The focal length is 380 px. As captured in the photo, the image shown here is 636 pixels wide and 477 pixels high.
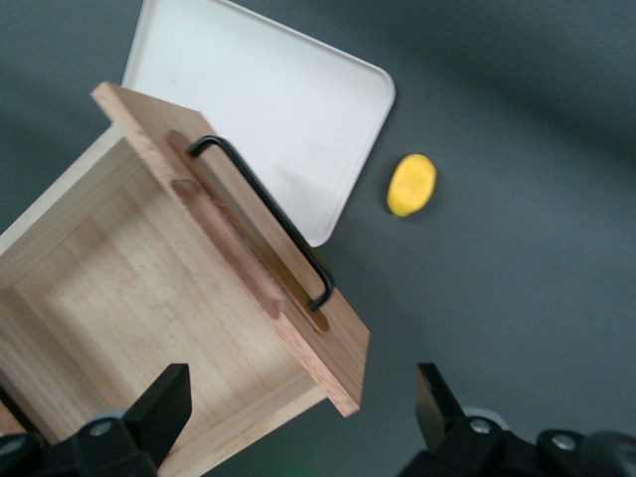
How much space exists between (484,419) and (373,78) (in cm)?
49.4

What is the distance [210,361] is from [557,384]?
495 millimetres

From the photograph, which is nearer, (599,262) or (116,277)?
(116,277)

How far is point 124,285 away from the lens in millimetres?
405

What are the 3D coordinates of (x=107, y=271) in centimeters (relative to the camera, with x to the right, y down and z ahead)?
(-22.9, 3.5, 40.5)

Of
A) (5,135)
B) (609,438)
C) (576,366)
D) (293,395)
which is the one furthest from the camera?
(5,135)

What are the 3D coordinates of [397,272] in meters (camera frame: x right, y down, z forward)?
(0.110, 0.050, 0.566)

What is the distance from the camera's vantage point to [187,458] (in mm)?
381

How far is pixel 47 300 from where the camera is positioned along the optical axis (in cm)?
42.2

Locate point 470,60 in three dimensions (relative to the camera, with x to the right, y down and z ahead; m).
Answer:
(0.190, -0.231, 0.490)

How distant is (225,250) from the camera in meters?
0.27

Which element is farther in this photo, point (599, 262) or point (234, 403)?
point (599, 262)

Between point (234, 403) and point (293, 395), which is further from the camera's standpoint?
point (234, 403)

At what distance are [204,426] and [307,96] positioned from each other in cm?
43.7

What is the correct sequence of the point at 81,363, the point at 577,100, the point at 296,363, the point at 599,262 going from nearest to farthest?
1. the point at 296,363
2. the point at 81,363
3. the point at 577,100
4. the point at 599,262

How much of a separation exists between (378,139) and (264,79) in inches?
7.17

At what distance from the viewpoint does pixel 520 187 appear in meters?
0.51

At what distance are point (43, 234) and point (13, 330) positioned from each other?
4.90 inches

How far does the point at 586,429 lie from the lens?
56.2cm

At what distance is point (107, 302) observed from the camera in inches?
16.24

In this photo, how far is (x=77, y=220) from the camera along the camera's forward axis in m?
0.39

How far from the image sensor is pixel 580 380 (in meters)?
0.55

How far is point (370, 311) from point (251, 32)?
17.29 inches
